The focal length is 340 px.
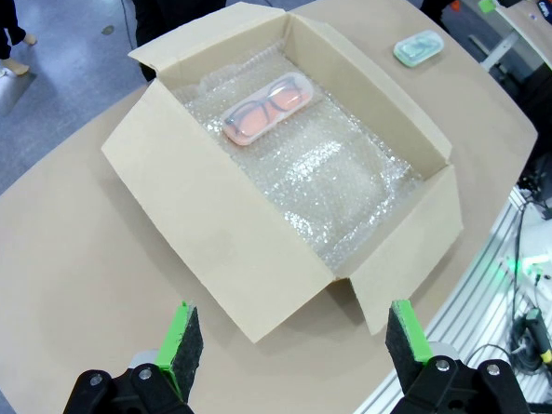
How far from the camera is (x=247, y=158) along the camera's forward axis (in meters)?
0.490

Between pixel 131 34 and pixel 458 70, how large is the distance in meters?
1.715

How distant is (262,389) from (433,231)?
0.319 meters

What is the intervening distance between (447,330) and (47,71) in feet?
6.950

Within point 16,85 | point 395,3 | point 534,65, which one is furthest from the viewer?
point 534,65

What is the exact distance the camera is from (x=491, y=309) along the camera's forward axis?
662mm

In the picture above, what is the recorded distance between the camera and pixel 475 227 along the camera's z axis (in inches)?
21.36

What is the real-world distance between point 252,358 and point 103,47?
6.104 feet

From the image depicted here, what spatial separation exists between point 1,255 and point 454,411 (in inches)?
21.77

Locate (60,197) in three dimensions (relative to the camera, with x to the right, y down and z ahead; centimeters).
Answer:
(-31.6, -1.6, 42.7)

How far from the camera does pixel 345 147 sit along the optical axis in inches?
20.88

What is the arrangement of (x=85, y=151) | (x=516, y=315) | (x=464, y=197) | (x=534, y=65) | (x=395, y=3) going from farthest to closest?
(x=534, y=65) → (x=395, y=3) → (x=516, y=315) → (x=464, y=197) → (x=85, y=151)

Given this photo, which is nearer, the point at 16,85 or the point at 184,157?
the point at 184,157

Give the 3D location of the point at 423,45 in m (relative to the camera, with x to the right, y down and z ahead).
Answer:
(0.330, -0.368, 0.652)

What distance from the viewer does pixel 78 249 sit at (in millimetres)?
411

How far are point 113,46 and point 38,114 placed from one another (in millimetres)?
565

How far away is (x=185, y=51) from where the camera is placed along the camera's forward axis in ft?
1.453

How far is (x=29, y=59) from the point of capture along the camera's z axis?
1.471 m

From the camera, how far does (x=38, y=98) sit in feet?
4.632

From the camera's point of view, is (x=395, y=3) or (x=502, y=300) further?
(x=395, y=3)

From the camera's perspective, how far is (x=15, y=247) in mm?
389

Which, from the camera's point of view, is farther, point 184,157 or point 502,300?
point 502,300

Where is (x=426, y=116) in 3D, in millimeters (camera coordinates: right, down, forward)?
(246, -150, 503)
